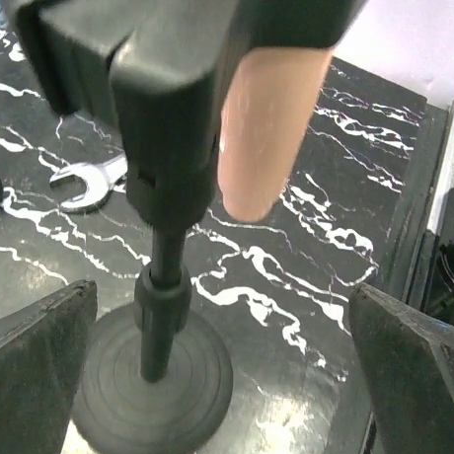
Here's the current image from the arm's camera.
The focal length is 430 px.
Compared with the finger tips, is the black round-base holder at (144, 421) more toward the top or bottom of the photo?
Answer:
The black round-base holder at (144, 421) is nearer the bottom of the photo than the finger tips.
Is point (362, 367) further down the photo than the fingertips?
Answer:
Yes.
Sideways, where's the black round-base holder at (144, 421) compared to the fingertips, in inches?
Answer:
2.0 inches left or so.
